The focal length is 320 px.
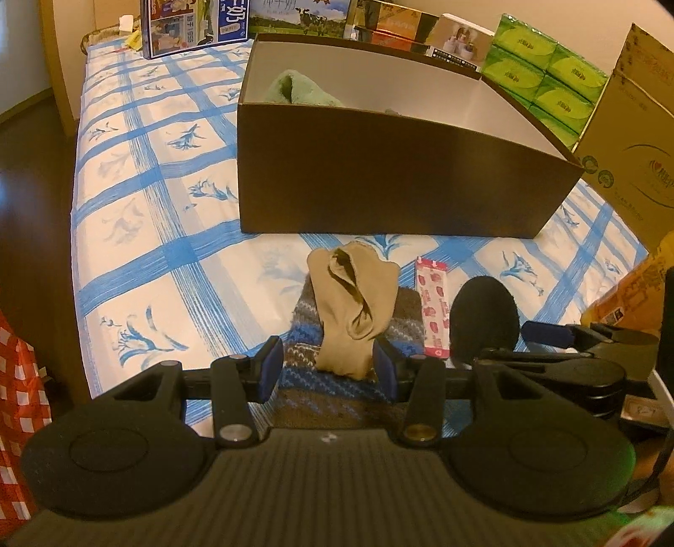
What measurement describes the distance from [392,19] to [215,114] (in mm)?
545

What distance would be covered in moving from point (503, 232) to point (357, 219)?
17.4 centimetres

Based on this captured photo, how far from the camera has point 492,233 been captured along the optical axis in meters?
0.30

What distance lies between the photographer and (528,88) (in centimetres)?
48.5

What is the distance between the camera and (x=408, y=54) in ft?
1.16

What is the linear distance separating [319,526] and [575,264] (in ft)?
1.41

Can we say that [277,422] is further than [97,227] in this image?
No

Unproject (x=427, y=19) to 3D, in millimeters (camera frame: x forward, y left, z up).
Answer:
(561, -240, 601)

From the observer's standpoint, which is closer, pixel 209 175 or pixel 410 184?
pixel 410 184

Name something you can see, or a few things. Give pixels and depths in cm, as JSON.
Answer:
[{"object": "blue-checked cloth", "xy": [168, 176], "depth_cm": 28.9}, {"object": "red-and-white sachet strip", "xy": [434, 307], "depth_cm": 24.2}]

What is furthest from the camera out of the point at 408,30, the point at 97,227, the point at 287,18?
the point at 287,18

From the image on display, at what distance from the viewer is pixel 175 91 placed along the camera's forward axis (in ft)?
1.38

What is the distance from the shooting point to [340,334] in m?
0.18

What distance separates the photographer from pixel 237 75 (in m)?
0.48

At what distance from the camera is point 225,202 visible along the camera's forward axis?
0.913 ft

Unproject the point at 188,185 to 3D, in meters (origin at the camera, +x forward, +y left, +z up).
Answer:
(0.285, 0.140, 0.081)

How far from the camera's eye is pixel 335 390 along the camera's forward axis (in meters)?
0.18

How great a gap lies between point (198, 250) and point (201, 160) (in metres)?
0.13
